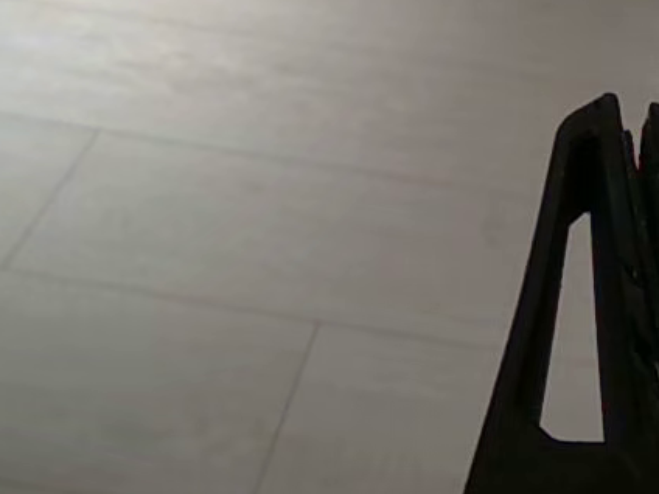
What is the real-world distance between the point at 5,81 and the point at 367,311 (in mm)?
511

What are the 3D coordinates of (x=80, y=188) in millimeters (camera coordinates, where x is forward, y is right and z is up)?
(1059, -235, 60)

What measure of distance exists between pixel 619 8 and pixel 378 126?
36.8cm

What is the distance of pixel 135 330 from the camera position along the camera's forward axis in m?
0.939

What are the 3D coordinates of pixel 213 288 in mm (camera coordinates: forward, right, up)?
(964, -98, -35)

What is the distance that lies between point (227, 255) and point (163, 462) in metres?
0.213

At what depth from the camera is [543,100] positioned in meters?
1.099

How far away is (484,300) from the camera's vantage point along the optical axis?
0.926 meters

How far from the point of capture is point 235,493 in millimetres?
826

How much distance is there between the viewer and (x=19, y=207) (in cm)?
104.9

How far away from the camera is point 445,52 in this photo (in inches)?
46.03

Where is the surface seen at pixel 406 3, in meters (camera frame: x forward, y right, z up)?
(1.235, 0.096, 0.301)

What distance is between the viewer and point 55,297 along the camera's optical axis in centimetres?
97.1

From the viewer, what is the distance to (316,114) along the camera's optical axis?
1112 mm

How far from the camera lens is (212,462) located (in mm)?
847
